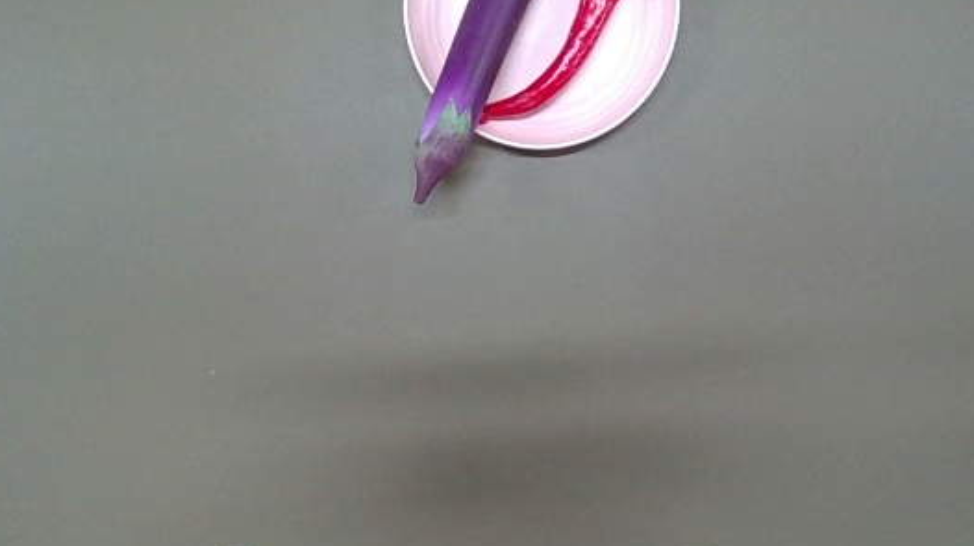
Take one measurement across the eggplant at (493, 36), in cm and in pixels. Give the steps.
Real size ~ 3.8 cm
Edges: (460, 22), (511, 44)
Apparent size = sqrt((511 - 460)**2 + (44 - 22)**2) = 56 px
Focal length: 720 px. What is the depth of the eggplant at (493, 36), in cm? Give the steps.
Depth = focal length * real size / apparent size = 720 * 3.8 / 56 = 48.9 cm
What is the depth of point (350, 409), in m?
0.57
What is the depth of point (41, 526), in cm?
59.4
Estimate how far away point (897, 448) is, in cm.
57.0
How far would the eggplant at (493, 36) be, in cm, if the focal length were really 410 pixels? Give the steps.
Depth = focal length * real size / apparent size = 410 * 3.8 / 56 = 27.8 cm
